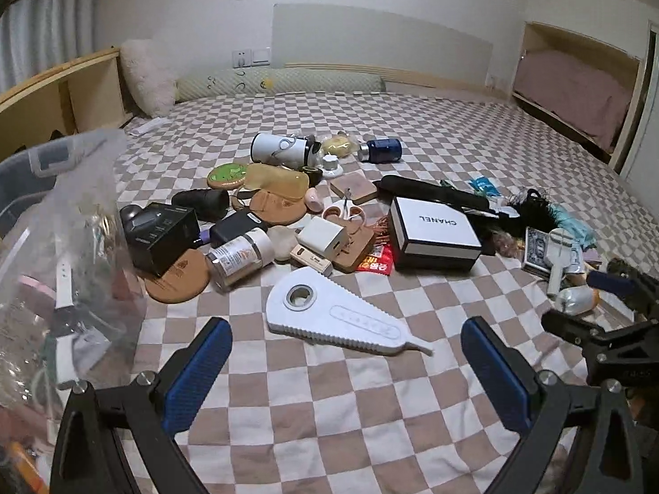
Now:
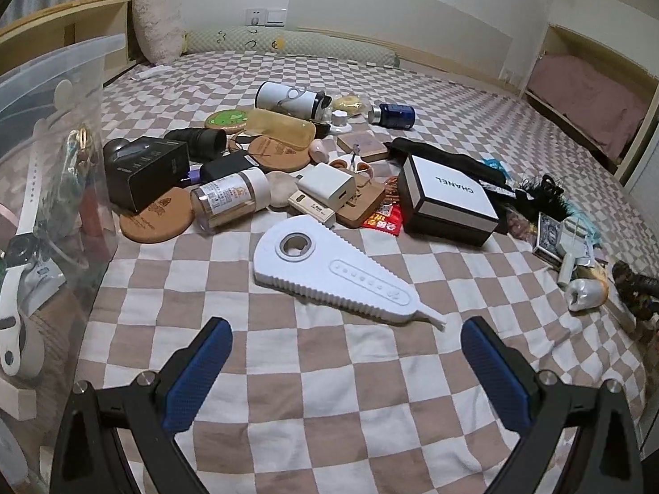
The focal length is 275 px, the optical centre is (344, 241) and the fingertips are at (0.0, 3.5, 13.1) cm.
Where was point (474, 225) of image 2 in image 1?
[458, 255]
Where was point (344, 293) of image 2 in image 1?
[344, 334]
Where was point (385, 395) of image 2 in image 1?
[382, 414]
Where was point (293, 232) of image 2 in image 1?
[297, 284]
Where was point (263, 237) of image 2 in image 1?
[272, 291]
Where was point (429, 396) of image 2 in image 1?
[420, 412]
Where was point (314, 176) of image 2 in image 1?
[310, 232]
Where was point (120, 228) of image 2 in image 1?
[147, 291]
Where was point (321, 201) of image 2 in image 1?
[319, 253]
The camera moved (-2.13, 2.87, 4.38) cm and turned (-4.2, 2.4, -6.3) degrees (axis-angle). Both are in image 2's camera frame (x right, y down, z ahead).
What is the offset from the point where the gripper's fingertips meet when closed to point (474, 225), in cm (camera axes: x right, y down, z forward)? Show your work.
Match in image 1: (458, 255)
Lens distortion: too large to triangulate
Depth by eye ~ 30.0 cm
Right of the camera ~ 15.4 cm
Down from the camera ~ -1.9 cm
From the fingertips = (right, down, depth) - fingertips = (15.4, -1.9, 30.0) - (0.0, 3.5, 13.1) = (15.4, -5.4, 16.9) cm
Between the fingers? no
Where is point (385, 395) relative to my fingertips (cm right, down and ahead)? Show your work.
Match in image 1: (382, 414)
Lens distortion: large, but it mostly cancels out here
Corrected for the turn = (382, 414) rotated by (4.2, -2.4, 6.3) degrees = (352, 389)
Disparity in x = 352 - 385 = -33 px
Pixels from centre = 352 - 344 = 8 px
Depth = (focal length * move right - pixels from centre * move ahead) / disparity = (275 * (-2.13) - 8 * 4.38) / (-33) = (-585.75 - 35.04) / (-33) = -620.79 / (-33) = 18.8 cm
Right of the camera ~ 3.2 cm
Down from the camera ~ 12.0 cm
From the fingertips = (right, down, depth) - fingertips = (3.2, 12.0, 18.8) - (0.0, 3.5, 13.1) = (3.2, 8.5, 5.7) cm
Between the fingers? no
